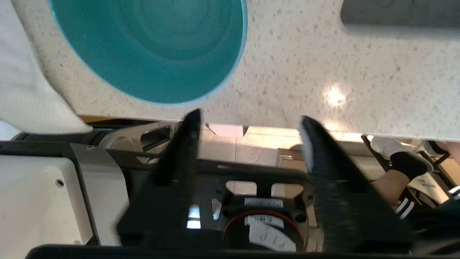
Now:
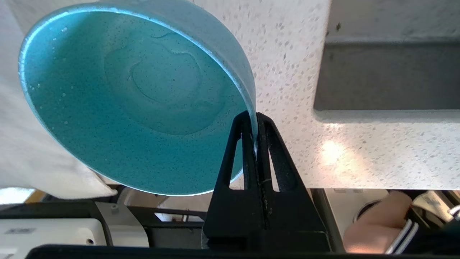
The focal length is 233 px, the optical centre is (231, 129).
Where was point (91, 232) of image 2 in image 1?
[61, 172]
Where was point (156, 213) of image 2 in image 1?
[137, 157]
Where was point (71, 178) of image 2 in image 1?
[33, 103]
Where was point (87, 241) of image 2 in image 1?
[57, 182]
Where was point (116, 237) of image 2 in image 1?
[89, 178]
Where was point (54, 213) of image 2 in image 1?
[20, 149]
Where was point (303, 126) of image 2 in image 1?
[321, 39]
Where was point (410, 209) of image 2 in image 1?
[406, 189]
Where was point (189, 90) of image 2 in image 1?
out of view
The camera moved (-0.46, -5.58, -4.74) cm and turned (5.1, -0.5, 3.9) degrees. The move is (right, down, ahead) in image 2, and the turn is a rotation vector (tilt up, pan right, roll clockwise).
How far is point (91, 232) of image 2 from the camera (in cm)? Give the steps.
In image 1: (61, 172)
Lens distortion: small
With the camera's turn undone = (61, 172) rotated by (-5.1, 0.5, -3.9) degrees = (64, 205)
Disparity in x = 64 − 91 = -27 px
Pixels from centre = 64 − 231 = -167 px
Depth = (focal length × move right − pixels from centre × move ahead) ÷ disparity = (233 × (-0.46) − (-167) × (-4.74)) ÷ (-27) = (-107.18 − 791.58) ÷ (-27) = -898.76 ÷ (-27) = 33.3 cm
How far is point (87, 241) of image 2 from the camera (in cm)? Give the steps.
In image 1: (57, 182)
Lens distortion: small
With the camera's turn undone = (57, 182) rotated by (-5.1, 0.5, -3.9) degrees = (60, 216)
Disparity in x = 60 − 87 = -27 px
Pixels from centre = 60 − 231 = -171 px
Depth = (focal length × move right − pixels from centre × move ahead) ÷ disparity = (233 × (-0.46) − (-171) × (-4.74)) ÷ (-27) = (-107.18 − 810.54) ÷ (-27) = -917.72 ÷ (-27) = 34.0 cm
